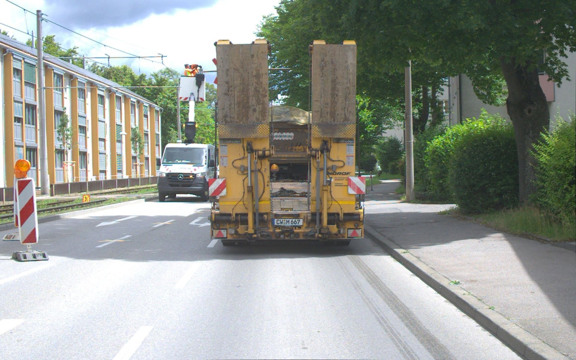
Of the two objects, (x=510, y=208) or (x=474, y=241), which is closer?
(x=474, y=241)

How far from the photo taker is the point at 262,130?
53.2 ft

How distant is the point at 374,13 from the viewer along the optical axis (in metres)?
21.4

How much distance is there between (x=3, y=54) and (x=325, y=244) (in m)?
47.1

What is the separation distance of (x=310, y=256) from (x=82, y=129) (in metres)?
49.3

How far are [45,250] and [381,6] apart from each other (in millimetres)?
7939

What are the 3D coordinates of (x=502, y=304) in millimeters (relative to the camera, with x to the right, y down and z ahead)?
(2197, 1292, 10441)

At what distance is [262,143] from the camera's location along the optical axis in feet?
53.7

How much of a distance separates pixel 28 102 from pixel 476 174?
4385cm

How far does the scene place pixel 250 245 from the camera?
1803 cm

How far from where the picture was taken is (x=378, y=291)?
12.5m

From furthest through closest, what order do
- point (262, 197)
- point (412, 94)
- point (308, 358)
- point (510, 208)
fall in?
point (412, 94)
point (510, 208)
point (262, 197)
point (308, 358)

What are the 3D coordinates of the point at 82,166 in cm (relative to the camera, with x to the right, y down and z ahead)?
(-1283, -64, 6492)

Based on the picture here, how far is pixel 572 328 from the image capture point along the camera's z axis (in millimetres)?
8901

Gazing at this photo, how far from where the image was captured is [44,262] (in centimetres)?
1608

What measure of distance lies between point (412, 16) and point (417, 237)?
4528 mm

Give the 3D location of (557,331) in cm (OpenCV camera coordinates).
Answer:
(230, 131, 871)

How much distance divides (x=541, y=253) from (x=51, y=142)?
57231mm

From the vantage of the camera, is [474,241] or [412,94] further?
[412,94]

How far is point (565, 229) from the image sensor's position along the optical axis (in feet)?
55.5

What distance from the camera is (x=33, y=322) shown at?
9907mm

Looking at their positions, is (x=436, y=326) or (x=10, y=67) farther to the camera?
(x=10, y=67)

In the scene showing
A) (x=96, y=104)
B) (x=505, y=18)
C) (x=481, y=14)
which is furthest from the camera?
(x=96, y=104)
